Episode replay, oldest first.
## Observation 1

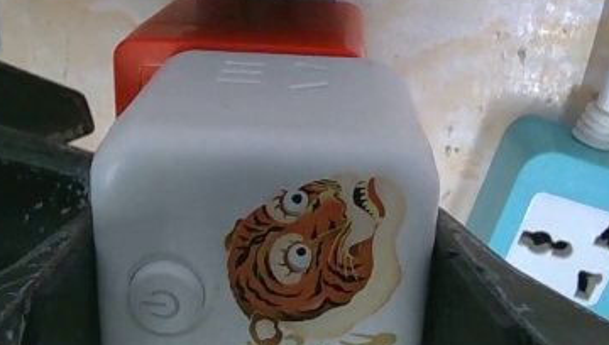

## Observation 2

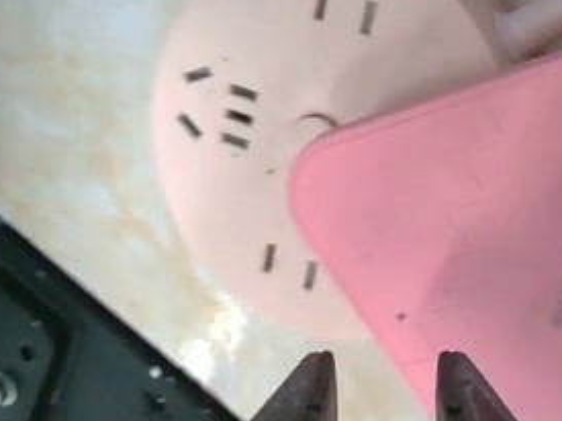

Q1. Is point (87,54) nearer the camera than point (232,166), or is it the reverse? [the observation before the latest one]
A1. point (232,166)

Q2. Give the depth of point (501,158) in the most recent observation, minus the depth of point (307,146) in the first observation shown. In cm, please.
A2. 5.0

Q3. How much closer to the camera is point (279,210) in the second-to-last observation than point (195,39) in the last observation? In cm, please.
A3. 11.4

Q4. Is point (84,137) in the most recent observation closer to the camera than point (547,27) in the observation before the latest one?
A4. no

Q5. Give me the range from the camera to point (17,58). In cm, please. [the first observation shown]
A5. 26.5

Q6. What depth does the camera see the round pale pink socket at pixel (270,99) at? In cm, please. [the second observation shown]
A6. 22.2

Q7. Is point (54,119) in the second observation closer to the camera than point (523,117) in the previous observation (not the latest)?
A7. no

